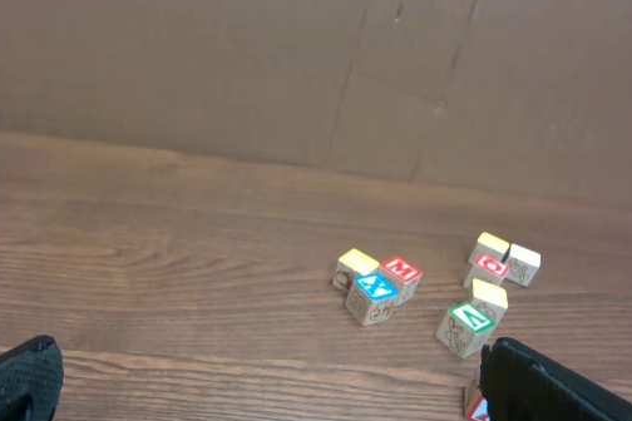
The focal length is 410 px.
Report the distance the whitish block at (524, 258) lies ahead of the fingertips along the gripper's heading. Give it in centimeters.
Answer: 30.2 cm
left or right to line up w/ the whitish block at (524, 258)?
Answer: right
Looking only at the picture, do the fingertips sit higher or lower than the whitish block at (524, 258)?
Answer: lower
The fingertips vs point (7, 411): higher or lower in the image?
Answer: higher
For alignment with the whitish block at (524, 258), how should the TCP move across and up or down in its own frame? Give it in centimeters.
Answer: 27.7 cm to the right / 16.2 cm down
